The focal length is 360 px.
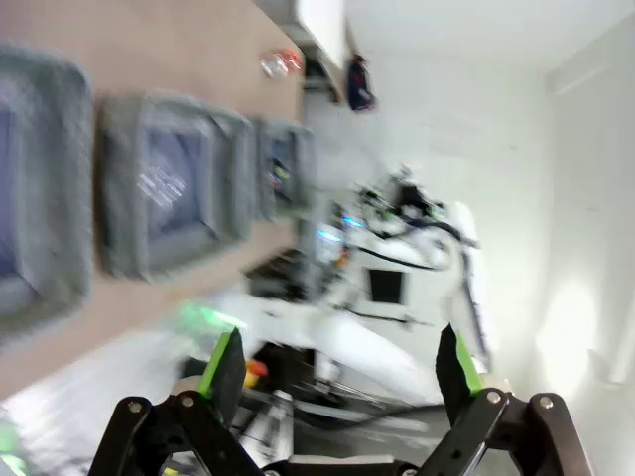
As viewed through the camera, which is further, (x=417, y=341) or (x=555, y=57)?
(x=417, y=341)

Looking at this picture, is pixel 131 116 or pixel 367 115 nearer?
pixel 131 116

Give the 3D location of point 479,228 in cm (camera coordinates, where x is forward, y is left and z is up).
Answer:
(340.9, -159.3, 14.9)

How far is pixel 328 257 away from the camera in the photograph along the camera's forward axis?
208.4 centimetres

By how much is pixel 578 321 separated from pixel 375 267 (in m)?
1.798

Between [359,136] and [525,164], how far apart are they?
174.9cm

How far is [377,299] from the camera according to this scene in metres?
3.126

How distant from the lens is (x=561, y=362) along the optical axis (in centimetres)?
250.8

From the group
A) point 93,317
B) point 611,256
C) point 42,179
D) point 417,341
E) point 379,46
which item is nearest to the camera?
point 42,179

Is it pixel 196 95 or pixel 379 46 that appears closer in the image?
pixel 196 95

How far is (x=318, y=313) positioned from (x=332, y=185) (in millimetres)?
2957

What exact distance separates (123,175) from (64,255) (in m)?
0.113

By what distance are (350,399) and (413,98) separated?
304.1cm

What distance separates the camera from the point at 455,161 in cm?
338.4

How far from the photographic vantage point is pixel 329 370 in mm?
2230

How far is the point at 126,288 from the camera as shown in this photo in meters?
0.442

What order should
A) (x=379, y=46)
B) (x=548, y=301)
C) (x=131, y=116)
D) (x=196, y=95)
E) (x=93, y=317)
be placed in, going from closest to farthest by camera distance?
(x=131, y=116) → (x=93, y=317) → (x=196, y=95) → (x=548, y=301) → (x=379, y=46)

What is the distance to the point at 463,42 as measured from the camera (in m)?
2.782

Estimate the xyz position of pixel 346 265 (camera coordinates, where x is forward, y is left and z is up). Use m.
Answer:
(2.524, -0.171, -0.155)

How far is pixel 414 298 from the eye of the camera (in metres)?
3.623

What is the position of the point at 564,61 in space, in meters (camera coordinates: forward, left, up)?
(2.533, -2.284, 1.714)

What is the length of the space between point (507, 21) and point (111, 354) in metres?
3.155

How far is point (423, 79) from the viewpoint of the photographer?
10.915 ft
